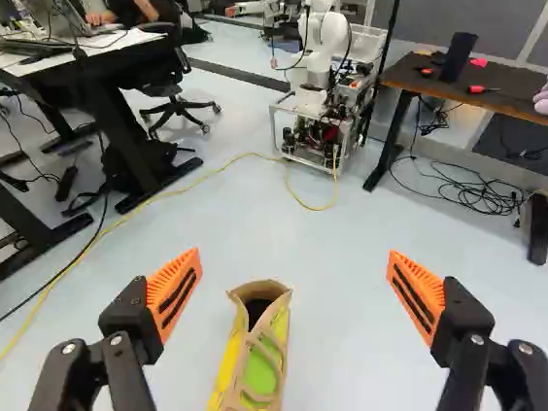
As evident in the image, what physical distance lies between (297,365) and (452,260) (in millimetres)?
851

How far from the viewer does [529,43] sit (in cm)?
96.8

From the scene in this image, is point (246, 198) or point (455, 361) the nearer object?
point (455, 361)

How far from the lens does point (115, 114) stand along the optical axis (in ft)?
3.67

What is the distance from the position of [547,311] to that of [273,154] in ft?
5.47

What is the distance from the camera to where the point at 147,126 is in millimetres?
2175

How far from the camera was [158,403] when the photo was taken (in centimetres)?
78.3

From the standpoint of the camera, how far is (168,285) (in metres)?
0.14

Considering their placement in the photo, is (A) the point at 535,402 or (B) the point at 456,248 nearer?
(A) the point at 535,402

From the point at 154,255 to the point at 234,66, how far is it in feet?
9.51

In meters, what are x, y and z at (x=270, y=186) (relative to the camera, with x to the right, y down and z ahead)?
(-0.016, -0.122, 1.480)

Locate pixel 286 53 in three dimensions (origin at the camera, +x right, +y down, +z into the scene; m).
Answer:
(0.190, -2.246, 3.434)

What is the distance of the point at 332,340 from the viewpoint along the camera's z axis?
33.82 inches

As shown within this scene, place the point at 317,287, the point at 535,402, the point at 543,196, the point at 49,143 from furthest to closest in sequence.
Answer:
the point at 49,143 → the point at 543,196 → the point at 317,287 → the point at 535,402

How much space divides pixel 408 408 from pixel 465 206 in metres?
1.09

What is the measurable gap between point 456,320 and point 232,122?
2.19 m

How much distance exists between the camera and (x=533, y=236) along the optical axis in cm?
103.8

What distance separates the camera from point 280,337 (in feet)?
2.62

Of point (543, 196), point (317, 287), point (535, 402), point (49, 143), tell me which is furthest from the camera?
point (49, 143)

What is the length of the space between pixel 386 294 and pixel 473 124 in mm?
1183

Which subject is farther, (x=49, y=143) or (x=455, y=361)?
(x=49, y=143)

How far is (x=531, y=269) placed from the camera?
37.80 inches

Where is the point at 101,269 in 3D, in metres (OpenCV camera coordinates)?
(-0.807, 0.303, 1.158)
